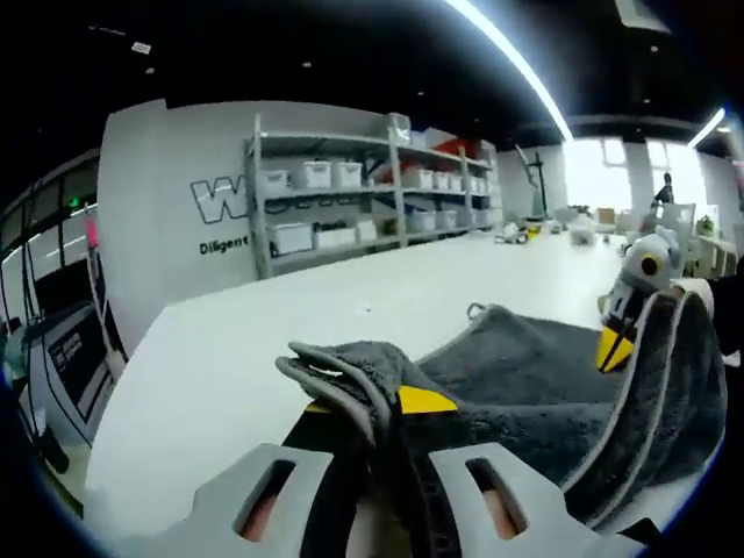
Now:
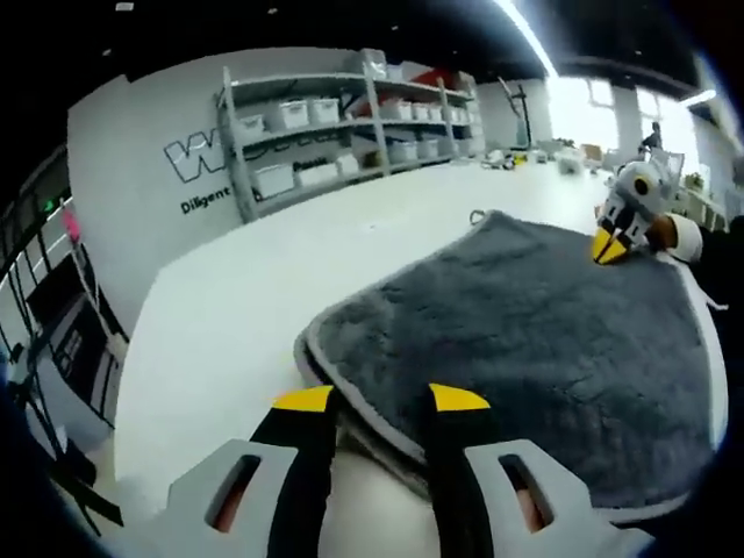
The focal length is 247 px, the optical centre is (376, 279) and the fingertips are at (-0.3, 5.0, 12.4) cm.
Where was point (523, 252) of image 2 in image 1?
[517, 364]
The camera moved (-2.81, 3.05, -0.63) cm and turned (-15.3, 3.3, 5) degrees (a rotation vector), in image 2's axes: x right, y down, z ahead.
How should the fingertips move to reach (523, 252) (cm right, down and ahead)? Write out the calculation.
Same point in image 1: (517, 364)
Lens distortion: large, but it has little effect on this depth
With the camera's turn undone = (517, 364) rotated by (15.3, -3.3, -5) degrees = (496, 283)
Shift in y = 283 - 252 = 31 px
Pixels from centre = 283 - 279 = 4 px
Depth = (focal length · move down - pixels from centre · move ahead) / shift = (247 · 3.05 - 4 · (-0.63)) / 31 = (753.35 - (-2.52)) / 31 = 755.87 / 31 = 24.4 cm
Right of the camera ≈ 16.7 cm
Down from the camera ≈ -3.0 cm
From the fingertips = (right, down, depth) - fingertips = (16.7, -3.0, 24.4) - (-0.3, 5.0, 12.4) = (17.0, -8.0, 12.0) cm
Between the fingers? no
